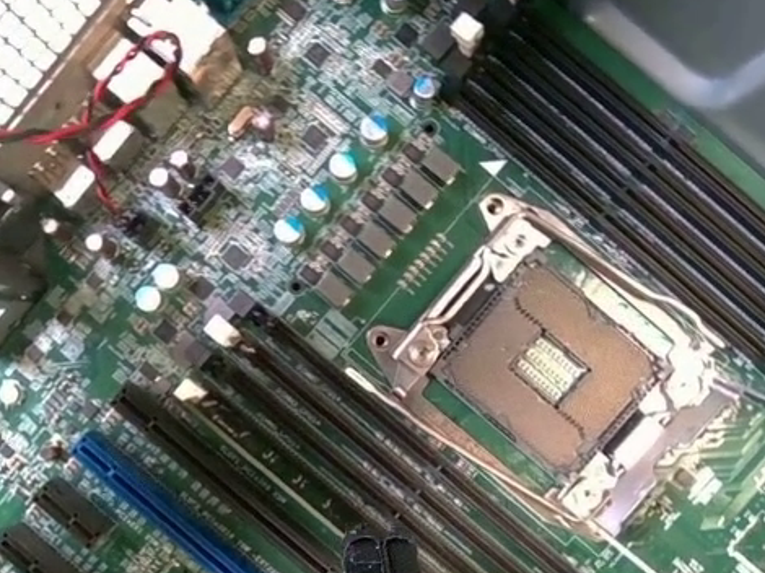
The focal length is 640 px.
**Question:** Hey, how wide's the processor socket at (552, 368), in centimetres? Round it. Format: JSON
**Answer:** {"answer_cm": 6}

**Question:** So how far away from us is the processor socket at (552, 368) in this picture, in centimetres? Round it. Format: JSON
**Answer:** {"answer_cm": 21}

